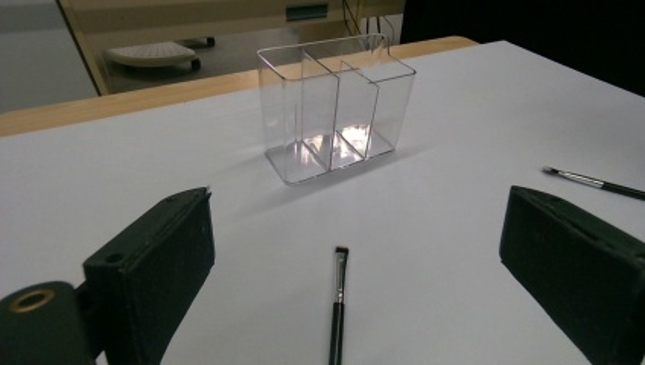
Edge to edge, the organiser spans 132 mm.
